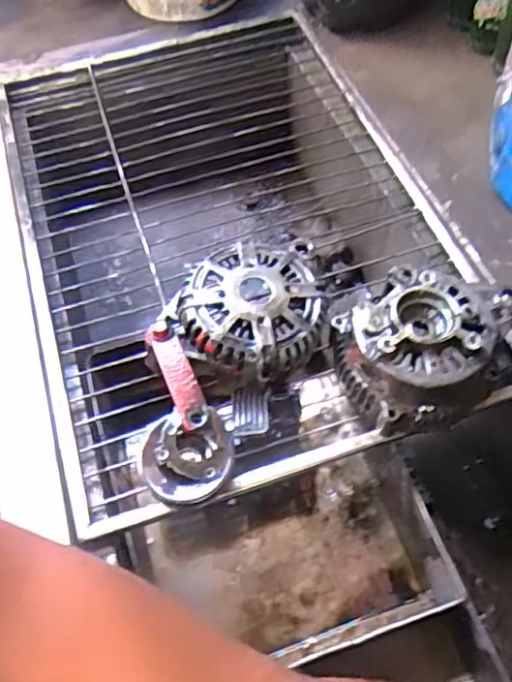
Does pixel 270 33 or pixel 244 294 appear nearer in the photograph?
pixel 244 294

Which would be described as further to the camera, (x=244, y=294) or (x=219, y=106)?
(x=219, y=106)

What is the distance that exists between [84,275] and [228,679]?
39.2 cm

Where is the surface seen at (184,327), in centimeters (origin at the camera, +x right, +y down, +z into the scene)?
(-6.4, -1.2, 54.3)

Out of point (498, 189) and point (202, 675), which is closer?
point (202, 675)

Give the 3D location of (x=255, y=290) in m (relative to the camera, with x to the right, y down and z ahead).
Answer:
(-0.001, -0.046, 0.543)

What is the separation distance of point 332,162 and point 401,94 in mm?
135

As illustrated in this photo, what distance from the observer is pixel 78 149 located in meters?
0.699

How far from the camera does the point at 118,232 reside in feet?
2.146

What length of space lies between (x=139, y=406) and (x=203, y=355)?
79 mm

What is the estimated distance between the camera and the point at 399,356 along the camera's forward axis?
50.0cm

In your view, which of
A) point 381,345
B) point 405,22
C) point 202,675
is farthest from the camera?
point 405,22

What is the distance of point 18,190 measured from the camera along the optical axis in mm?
654

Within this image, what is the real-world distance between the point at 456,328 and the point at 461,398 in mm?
63

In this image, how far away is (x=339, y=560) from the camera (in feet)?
2.171

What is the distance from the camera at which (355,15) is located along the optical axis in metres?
0.790

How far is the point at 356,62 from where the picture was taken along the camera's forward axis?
766mm

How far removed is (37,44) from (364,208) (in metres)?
0.494

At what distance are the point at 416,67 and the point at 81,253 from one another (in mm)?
477

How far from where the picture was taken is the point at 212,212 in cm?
67.6

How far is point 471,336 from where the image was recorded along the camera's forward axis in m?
0.488

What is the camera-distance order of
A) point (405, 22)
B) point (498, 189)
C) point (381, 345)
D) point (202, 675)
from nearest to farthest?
point (202, 675) → point (381, 345) → point (498, 189) → point (405, 22)

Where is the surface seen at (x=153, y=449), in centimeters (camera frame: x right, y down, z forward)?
(-8.6, 8.9, 51.7)
